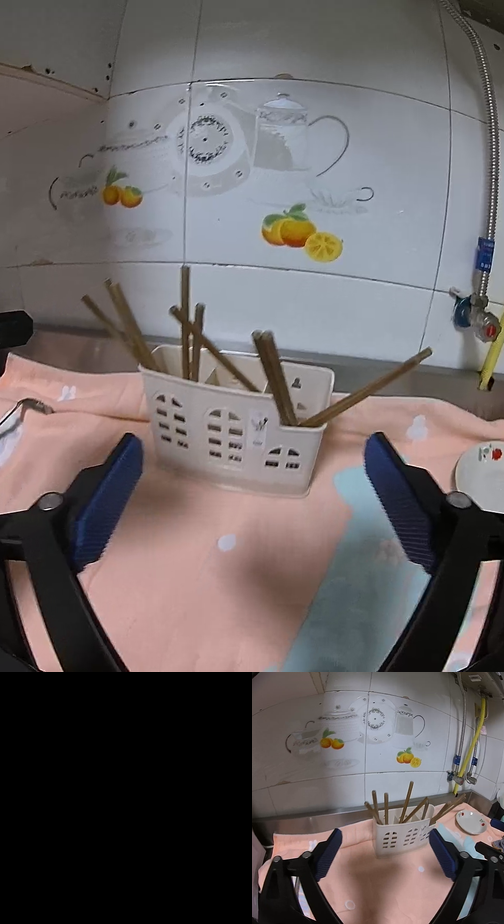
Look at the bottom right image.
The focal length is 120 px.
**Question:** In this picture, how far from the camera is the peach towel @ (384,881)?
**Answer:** 266 millimeters

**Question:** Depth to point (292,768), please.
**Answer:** 268 millimeters

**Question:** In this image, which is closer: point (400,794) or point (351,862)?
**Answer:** point (351,862)

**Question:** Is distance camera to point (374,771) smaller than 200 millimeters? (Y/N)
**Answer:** N

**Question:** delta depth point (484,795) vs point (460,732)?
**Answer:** 120 millimeters

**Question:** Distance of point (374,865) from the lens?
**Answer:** 313 millimeters

